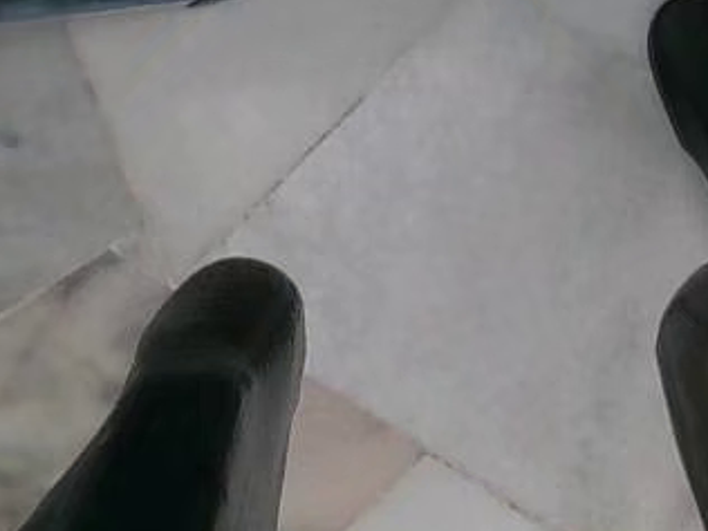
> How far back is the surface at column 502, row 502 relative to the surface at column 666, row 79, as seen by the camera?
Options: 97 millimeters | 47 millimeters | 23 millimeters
97 millimeters
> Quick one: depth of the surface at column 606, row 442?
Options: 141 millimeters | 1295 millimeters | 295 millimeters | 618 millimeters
618 millimeters
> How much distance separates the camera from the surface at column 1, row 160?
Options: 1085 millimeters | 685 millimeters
685 millimeters
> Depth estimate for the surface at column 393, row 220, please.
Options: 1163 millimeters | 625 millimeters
625 millimeters
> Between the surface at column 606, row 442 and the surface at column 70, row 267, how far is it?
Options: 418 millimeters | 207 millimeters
418 millimeters
